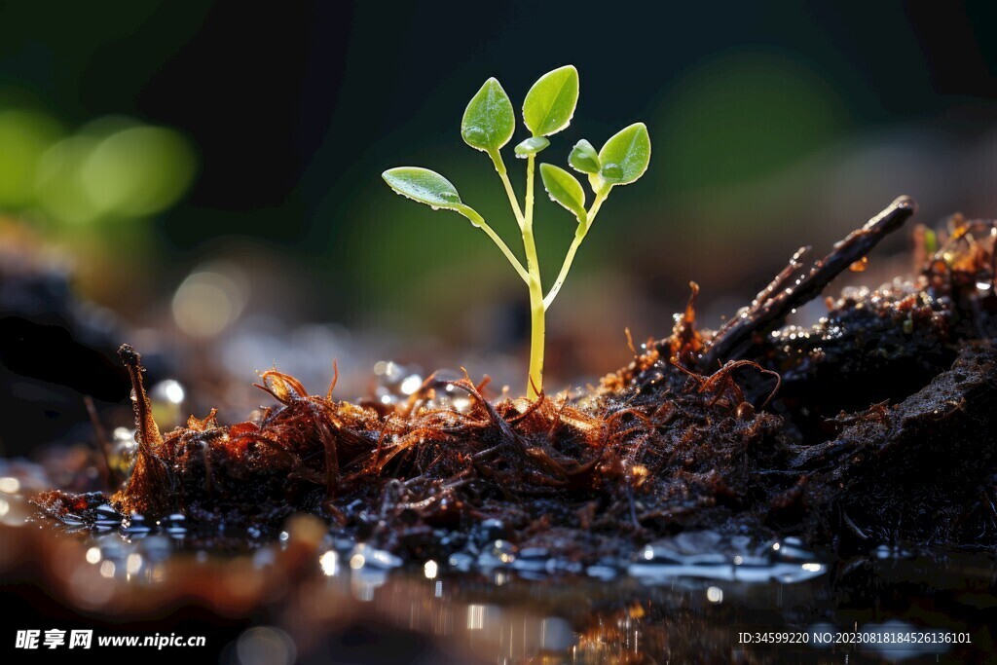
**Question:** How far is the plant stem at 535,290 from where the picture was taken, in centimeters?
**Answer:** About 17.8 centimeters.

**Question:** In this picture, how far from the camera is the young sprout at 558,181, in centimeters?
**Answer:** About 17.4 centimeters.

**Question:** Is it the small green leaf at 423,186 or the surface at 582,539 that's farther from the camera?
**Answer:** The more distant is the small green leaf at 423,186.

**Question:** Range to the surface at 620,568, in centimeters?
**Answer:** Approximately 13.5 centimeters.

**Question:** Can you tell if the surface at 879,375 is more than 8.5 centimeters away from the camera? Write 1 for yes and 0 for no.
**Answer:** 1

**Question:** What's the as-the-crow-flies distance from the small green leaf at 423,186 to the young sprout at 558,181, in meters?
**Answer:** I get 0.025 meters.

